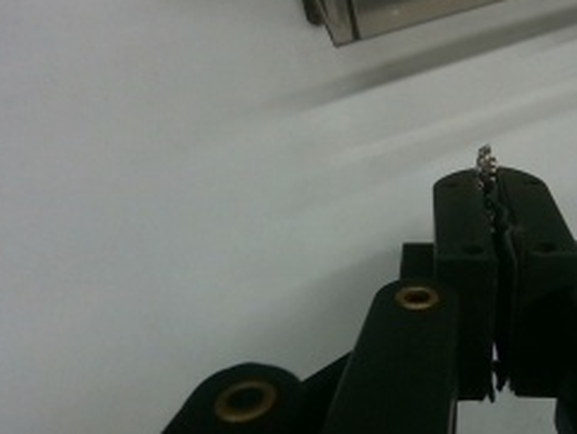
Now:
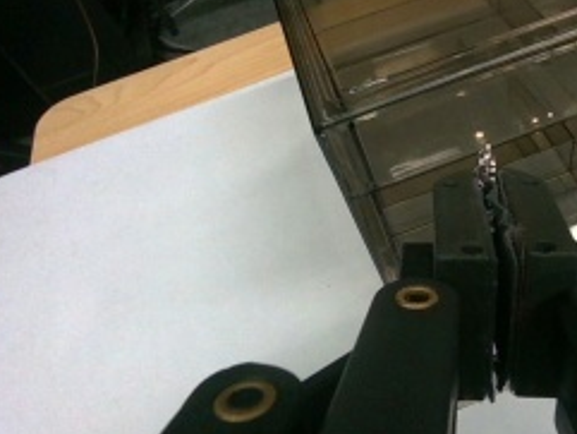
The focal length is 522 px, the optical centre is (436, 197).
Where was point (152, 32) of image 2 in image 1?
out of view
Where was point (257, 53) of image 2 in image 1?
out of view
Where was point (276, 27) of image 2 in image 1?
out of view
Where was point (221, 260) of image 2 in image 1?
out of view
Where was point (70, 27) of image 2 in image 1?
out of view
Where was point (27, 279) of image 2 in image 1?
out of view
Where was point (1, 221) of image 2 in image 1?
out of view
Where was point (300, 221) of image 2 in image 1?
out of view
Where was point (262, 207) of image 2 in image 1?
out of view
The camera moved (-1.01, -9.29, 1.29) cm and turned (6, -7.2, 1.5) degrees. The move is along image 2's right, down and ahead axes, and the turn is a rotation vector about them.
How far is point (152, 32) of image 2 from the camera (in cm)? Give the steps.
Match in image 1: out of view, so can't triangulate
Estimated depth ≈ 148.2 cm
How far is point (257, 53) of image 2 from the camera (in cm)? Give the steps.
Match in image 1: out of view, so can't triangulate
Estimated depth ≈ 38.1 cm
